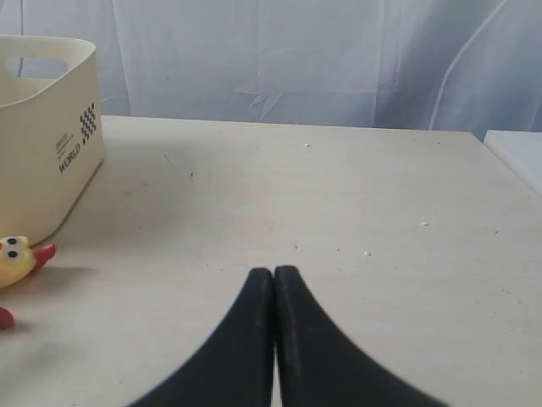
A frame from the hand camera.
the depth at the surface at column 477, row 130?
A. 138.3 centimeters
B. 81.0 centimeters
B.

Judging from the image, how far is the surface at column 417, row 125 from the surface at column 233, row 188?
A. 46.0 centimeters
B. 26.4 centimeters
A.

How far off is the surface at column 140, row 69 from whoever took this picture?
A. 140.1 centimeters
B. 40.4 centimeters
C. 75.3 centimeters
C.

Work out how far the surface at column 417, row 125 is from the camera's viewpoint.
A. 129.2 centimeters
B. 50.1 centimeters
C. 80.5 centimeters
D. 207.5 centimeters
C.

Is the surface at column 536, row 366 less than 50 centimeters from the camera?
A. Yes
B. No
A.

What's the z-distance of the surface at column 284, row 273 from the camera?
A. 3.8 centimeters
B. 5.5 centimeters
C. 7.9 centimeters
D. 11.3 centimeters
D.

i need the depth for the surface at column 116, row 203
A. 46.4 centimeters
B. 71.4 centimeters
A.

